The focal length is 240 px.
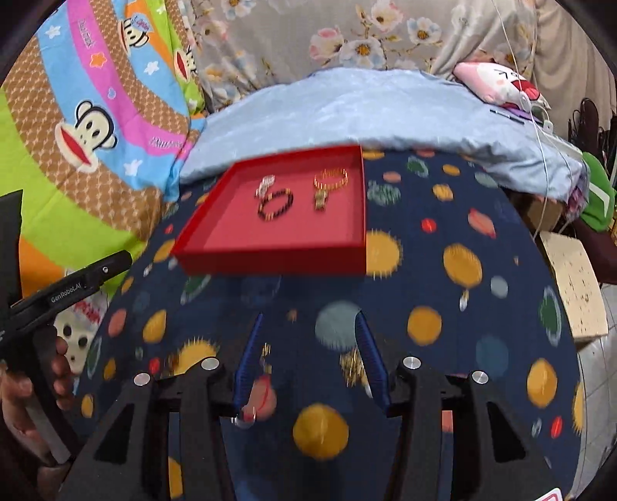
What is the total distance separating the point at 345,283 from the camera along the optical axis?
0.249 m

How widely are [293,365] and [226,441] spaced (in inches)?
3.98

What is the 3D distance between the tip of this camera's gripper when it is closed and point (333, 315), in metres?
0.104

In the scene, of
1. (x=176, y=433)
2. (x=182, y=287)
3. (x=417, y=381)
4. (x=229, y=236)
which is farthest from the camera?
(x=229, y=236)

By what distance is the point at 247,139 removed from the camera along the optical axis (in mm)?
527

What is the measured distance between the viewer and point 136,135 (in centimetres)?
48.9

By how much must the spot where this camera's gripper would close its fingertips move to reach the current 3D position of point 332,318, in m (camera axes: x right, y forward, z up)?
(0.021, 0.098, -0.021)

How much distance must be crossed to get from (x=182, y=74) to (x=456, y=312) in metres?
1.200

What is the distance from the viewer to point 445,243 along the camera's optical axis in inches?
10.07

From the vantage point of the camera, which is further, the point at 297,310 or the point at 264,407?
the point at 297,310

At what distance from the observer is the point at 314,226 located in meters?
0.318

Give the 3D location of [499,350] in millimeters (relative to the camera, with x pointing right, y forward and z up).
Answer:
(180, 161, -86)

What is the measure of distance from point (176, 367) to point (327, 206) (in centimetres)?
29.1

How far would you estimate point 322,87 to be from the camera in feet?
2.729

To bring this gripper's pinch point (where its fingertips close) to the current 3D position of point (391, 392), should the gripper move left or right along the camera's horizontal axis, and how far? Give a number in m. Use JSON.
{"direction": "right", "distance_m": 0.026}

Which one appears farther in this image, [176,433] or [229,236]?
[229,236]

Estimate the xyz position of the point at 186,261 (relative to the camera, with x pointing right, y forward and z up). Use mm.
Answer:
(-159, 280, -3)

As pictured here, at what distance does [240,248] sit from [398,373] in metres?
0.205

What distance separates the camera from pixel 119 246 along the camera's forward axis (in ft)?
1.150

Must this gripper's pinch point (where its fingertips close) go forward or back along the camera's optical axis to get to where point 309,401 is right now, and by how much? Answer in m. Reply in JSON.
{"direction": "forward", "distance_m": 0.050}

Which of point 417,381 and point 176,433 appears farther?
point 176,433

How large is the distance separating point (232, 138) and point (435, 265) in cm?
57.6

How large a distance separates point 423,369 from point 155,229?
526 millimetres

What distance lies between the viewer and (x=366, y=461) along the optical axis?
0.134 m

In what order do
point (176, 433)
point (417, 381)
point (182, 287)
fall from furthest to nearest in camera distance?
point (182, 287)
point (176, 433)
point (417, 381)

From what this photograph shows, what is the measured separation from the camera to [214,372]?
0.231 feet

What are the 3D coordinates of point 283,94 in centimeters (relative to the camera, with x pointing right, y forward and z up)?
(-11.3, 85.1, 71.2)
